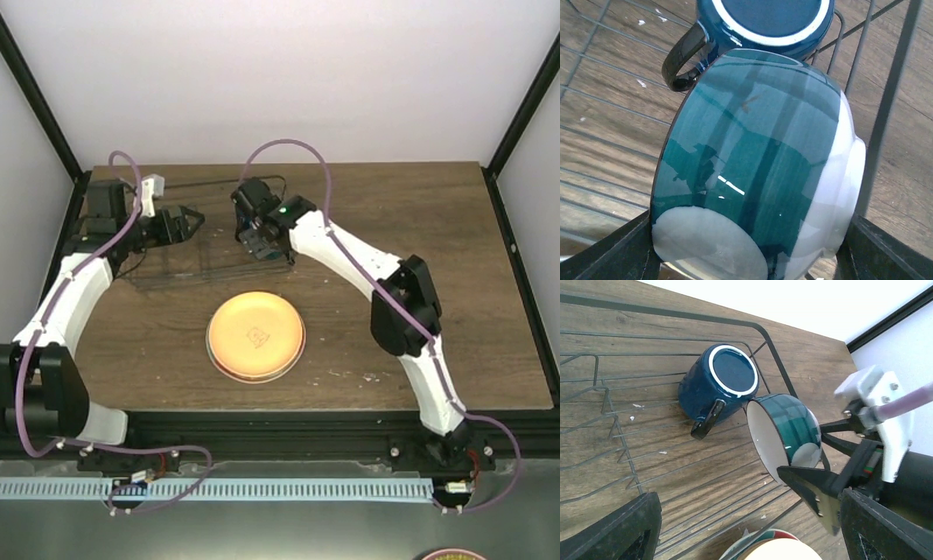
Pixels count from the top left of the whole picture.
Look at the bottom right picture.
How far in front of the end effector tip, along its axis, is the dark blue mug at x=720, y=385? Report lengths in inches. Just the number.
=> 6.9
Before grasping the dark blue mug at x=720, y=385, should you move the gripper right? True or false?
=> False.
